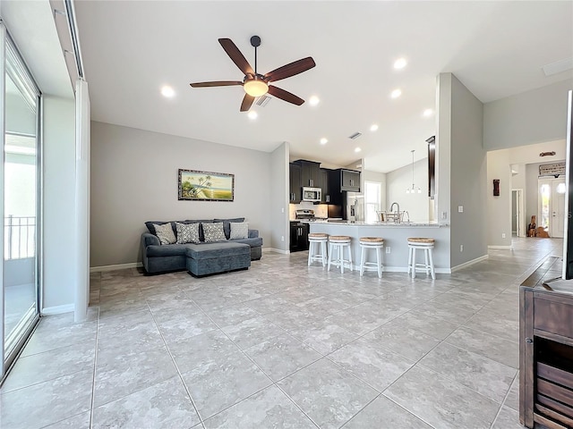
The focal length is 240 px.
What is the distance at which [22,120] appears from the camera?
2367mm

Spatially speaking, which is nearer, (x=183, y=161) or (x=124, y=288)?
(x=124, y=288)

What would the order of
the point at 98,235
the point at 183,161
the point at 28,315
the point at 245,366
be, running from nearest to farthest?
the point at 245,366, the point at 28,315, the point at 98,235, the point at 183,161

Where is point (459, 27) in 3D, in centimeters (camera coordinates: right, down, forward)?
(237, -257, 333)

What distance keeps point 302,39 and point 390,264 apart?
12.9ft

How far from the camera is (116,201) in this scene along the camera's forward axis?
495 cm

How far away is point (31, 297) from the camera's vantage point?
2.58 meters

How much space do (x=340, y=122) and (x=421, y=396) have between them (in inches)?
215

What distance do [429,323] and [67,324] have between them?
3.57 m

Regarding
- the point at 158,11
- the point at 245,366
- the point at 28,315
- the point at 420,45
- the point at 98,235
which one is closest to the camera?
the point at 245,366

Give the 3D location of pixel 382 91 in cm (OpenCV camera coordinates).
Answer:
(185, -236, 466)

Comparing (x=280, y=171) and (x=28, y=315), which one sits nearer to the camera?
(x=28, y=315)

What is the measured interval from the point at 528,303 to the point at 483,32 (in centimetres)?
413

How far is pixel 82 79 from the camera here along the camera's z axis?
2.57m

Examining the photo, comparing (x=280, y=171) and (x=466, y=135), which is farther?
(x=280, y=171)

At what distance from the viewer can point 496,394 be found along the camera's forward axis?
4.71 ft

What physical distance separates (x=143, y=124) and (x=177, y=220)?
7.06ft

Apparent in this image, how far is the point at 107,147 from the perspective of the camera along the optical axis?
4879mm

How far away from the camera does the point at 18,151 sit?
2350 millimetres

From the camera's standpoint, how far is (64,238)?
2723mm

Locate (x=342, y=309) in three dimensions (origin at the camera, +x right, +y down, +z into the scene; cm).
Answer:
(63, 107, 274)

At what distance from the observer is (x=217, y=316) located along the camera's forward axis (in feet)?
8.48

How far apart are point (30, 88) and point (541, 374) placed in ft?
14.4
